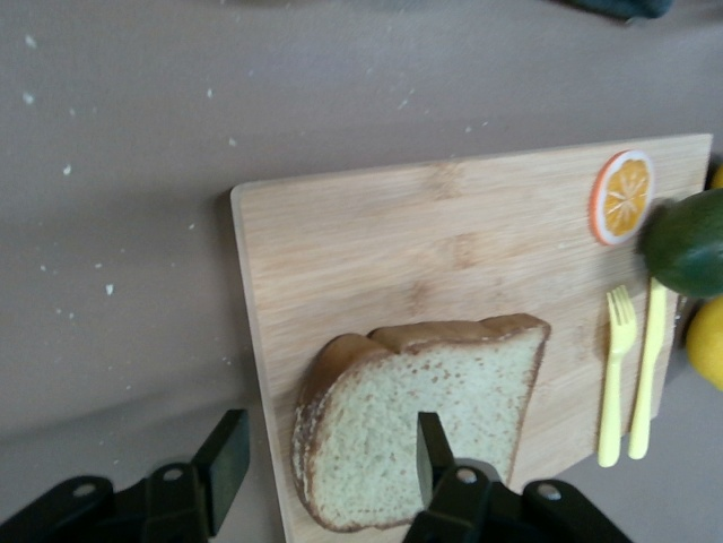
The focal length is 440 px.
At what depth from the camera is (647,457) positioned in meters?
0.422

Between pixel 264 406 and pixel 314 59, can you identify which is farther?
pixel 264 406

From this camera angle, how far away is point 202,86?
164mm

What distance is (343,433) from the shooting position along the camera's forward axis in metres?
0.198

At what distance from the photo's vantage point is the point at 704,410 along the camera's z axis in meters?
0.452

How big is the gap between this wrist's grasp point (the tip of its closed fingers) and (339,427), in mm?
33

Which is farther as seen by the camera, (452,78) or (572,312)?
(572,312)

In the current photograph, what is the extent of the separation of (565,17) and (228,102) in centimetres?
18.8

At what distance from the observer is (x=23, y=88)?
5.53 inches

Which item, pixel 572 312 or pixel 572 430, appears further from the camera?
pixel 572 430

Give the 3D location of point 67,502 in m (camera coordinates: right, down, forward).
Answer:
(-0.068, 0.053, 0.100)

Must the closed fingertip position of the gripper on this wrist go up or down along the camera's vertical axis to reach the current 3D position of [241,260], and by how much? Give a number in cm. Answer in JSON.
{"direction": "up", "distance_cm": 6.5}

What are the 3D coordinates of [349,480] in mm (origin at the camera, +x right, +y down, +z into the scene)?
(-7, 98, 207)

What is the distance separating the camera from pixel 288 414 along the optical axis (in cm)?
20.5

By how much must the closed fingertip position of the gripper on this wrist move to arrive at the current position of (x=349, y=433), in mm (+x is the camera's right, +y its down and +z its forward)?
(4, 13, 35)

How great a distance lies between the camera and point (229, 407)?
205 mm

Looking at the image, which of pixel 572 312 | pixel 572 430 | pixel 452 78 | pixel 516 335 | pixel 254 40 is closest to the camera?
pixel 254 40

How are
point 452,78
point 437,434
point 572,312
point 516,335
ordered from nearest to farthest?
point 437,434 → point 452,78 → point 516,335 → point 572,312

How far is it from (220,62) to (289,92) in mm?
28

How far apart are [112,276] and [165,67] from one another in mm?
80

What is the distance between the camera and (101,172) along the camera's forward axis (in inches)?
6.15

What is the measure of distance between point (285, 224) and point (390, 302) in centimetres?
6.6

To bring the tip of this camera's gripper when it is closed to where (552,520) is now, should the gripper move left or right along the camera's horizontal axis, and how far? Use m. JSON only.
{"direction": "right", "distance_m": 0.052}

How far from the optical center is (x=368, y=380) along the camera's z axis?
194 mm

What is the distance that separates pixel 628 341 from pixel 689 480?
31.9cm

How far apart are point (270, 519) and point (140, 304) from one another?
14.0cm

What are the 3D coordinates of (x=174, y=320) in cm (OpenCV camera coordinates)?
(-7.9, 2.0, 18.2)
